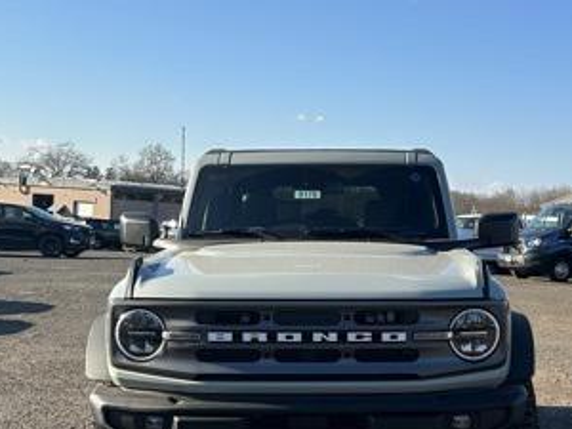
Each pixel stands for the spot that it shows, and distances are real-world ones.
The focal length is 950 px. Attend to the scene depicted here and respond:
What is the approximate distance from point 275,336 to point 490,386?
37.0 inches

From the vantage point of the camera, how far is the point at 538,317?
1495 centimetres

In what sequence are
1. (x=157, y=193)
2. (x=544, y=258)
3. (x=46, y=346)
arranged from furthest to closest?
(x=157, y=193) → (x=544, y=258) → (x=46, y=346)

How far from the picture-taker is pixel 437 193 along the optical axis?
18.7 feet

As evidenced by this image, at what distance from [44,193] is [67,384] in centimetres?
6622

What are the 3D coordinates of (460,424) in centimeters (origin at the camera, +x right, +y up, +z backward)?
(71, -85, -378)

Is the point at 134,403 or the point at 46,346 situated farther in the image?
the point at 46,346

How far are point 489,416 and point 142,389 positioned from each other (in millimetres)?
1462

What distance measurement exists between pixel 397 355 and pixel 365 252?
39.6 inches

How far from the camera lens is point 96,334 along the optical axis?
4.33m

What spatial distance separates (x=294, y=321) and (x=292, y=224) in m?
1.68

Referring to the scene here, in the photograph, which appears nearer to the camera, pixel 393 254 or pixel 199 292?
pixel 199 292

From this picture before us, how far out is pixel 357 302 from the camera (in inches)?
155

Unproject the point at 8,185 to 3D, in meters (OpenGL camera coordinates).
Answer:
(-21.94, 2.17, -76.66)

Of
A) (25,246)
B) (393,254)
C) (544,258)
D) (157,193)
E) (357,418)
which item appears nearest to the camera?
(357,418)

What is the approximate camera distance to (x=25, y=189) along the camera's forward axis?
7308 centimetres

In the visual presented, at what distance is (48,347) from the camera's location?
10606 mm

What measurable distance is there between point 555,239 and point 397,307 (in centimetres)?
2235

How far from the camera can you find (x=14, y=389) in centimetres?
819

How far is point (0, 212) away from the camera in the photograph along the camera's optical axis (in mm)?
32317

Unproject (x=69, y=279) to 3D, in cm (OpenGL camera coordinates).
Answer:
(-480, -146, -2128)

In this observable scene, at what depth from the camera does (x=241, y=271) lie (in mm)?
4337
